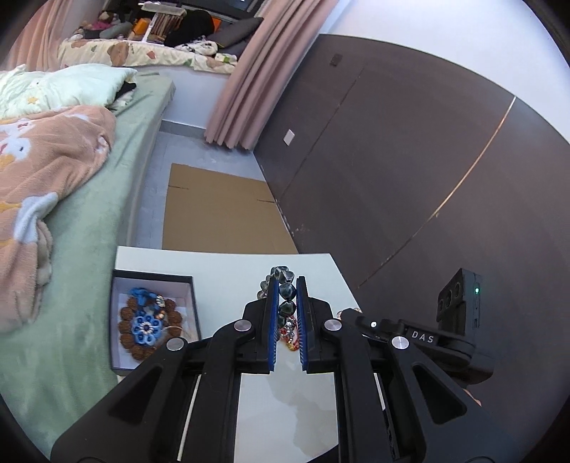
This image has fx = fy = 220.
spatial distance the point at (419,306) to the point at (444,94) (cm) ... 80.2
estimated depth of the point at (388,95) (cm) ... 77.4
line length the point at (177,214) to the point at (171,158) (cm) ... 52.2
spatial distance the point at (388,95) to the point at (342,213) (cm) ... 60.3
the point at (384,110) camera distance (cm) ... 80.0
